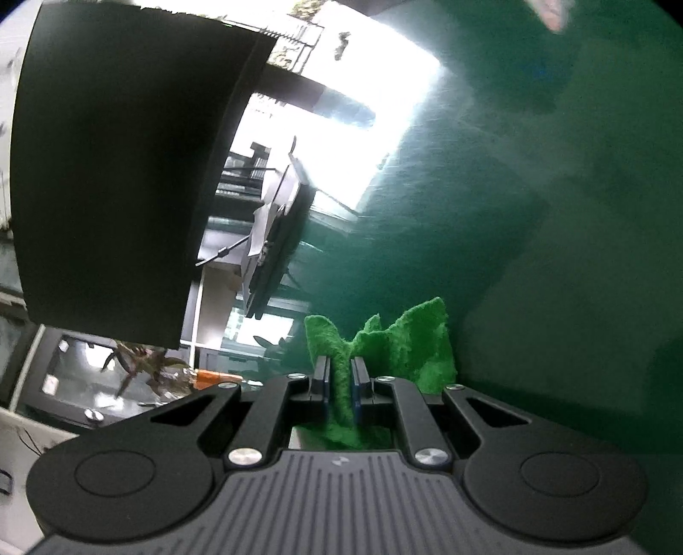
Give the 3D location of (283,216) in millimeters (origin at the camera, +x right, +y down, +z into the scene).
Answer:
(-66, -90, 379)

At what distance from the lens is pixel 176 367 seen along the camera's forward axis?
2.441 feet

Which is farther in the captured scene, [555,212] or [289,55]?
[289,55]

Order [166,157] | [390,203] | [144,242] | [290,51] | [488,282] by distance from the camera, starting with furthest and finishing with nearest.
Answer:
1. [290,51]
2. [144,242]
3. [166,157]
4. [390,203]
5. [488,282]

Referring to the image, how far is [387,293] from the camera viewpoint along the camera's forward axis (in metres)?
0.179

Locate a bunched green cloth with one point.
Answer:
[401,342]

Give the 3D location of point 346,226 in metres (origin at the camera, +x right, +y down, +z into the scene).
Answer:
(0.007, -0.050, 0.247)

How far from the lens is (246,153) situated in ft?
9.420

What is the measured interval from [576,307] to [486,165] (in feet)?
0.258

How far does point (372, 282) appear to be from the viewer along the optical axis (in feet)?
0.644

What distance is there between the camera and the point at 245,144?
9.661 feet

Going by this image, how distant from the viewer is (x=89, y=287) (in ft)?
1.268

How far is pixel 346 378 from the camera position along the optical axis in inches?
4.87

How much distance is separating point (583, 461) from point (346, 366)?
3.82 inches

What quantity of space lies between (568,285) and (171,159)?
1.308ft

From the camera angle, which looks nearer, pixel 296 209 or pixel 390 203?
pixel 390 203

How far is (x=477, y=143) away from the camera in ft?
0.439

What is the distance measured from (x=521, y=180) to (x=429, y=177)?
63 millimetres
